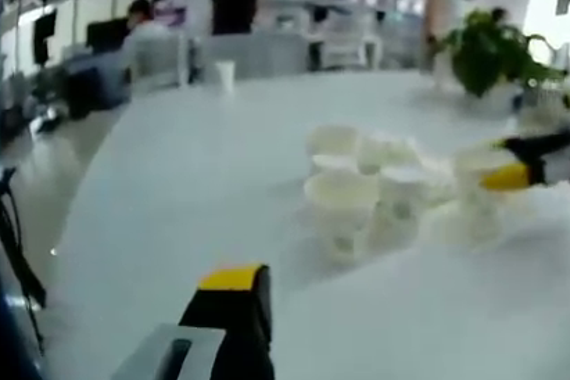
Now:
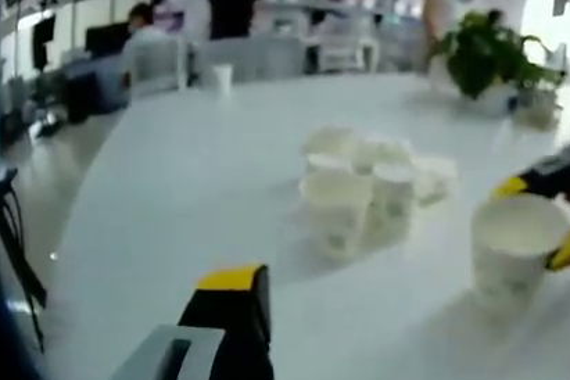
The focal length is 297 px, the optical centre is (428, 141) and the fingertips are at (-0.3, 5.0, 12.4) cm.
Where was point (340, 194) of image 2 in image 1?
[346, 195]
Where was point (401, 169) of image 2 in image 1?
[408, 170]
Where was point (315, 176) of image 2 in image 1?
[320, 176]
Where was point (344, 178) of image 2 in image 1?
[350, 178]
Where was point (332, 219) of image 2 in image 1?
[338, 220]
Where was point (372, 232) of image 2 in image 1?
[380, 233]
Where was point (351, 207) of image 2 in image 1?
[358, 208]
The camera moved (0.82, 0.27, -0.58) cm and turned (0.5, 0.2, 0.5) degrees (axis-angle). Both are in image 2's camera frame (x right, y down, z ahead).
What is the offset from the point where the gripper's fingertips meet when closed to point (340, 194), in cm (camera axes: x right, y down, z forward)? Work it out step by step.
Same point in image 1: (346, 195)
Lens distortion: small
With the camera's turn undone = (346, 195) rotated by (-0.5, -0.2, -0.5) degrees = (345, 198)
Shift in x = 345 - 340 = 5 px, too small to triangulate
Estimated depth: about 28.2 cm
Right of the camera: about -8.7 cm
Down from the camera: about 5.3 cm
Offset = (right, down, depth) - fingertips = (-8.7, 5.3, 28.2) - (-0.3, 5.0, 12.4) = (-8.4, 0.3, 15.8) cm
If I closed now, would that point be between the fingertips? no
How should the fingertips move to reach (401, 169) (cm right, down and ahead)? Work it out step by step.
Same point in image 1: (408, 170)
Lens distortion: small
With the camera's turn undone = (408, 170) rotated by (-0.5, -0.2, -0.5) degrees = (407, 173)
Shift in x = 407 - 401 = 6 px, too small to triangulate
Estimated depth: about 33.2 cm
Right of the camera = (x - centre x) * depth / focal length = (401 - 428) * 33.2 / 297 = -3.0 cm
Down from the camera = (y - centre y) * depth / focal length = (169 - 141) * 33.2 / 297 = 3.1 cm
Offset = (right, down, depth) - fingertips = (-3.0, 3.1, 33.2) - (-0.3, 5.0, 12.4) = (-2.7, -1.9, 20.8) cm
If I closed now, would that point be between the fingertips? no
